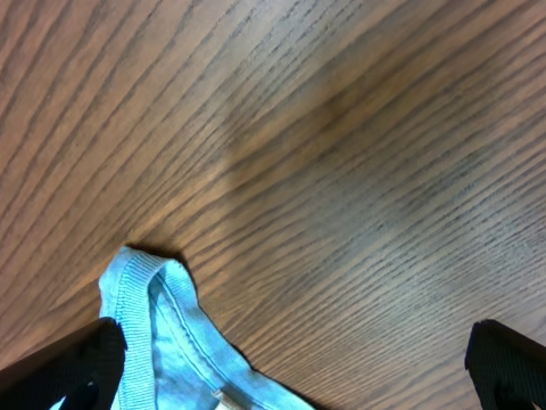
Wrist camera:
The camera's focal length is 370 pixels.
- depth reading for the point at 397,113: 6 inches
- depth reading for the point at 337,37: 6 inches
- camera depth of the point at 248,67: 6 inches
